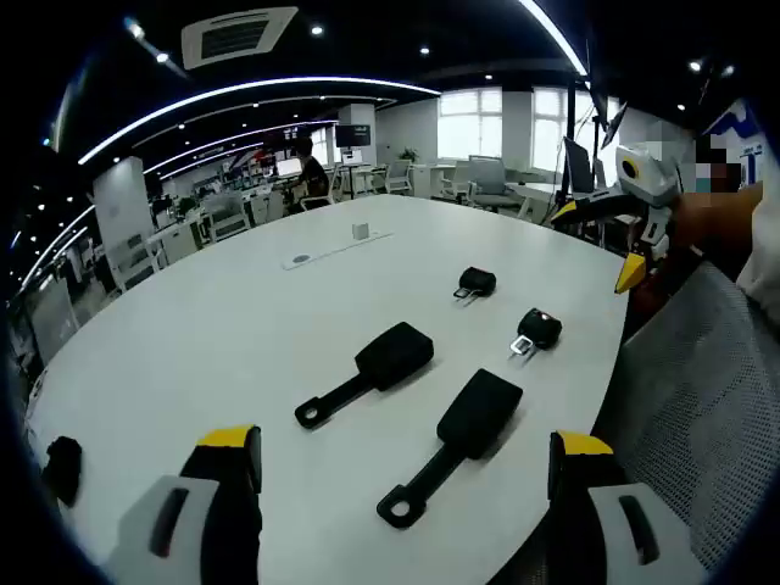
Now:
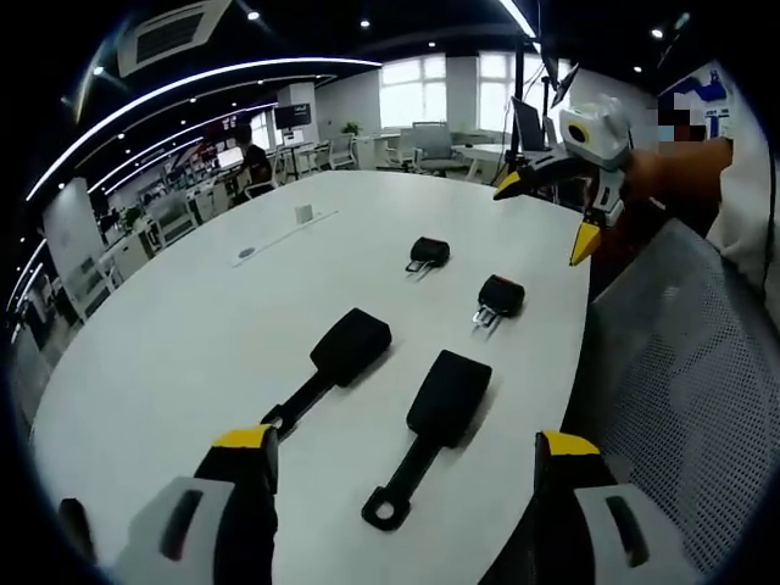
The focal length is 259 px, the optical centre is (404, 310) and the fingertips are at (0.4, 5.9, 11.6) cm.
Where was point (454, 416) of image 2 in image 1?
[481, 430]
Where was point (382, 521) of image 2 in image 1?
[396, 517]
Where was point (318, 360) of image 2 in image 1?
[361, 363]
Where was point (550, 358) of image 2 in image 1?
[578, 390]
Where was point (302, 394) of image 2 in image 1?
[341, 391]
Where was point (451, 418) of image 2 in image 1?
[478, 431]
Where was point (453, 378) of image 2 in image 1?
[486, 395]
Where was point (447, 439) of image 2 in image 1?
[472, 451]
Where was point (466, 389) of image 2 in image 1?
[496, 406]
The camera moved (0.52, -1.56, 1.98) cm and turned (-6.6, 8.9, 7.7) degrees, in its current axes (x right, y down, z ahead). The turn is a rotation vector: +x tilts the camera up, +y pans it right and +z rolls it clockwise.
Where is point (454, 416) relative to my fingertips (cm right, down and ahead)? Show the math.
In image 1: (481, 430)
Lens distortion: too large to triangulate
Depth ≈ 18.4 cm
Right of the camera ≈ 3.8 cm
Down from the camera ≈ 8.1 cm
Offset = (right, down, depth) - fingertips = (3.8, 8.1, 18.4) - (0.4, 5.9, 11.6) = (3.4, 2.2, 6.8) cm
Between the fingers? no
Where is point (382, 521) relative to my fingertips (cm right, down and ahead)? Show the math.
In image 1: (396, 517)
Lens distortion: too large to triangulate
Depth ≈ 14.0 cm
Right of the camera ≈ -1.6 cm
Down from the camera ≈ 15.1 cm
Offset = (right, down, depth) - fingertips = (-1.6, 15.1, 14.0) - (0.4, 5.9, 11.6) = (-2.0, 9.2, 2.4) cm
Between the fingers? no
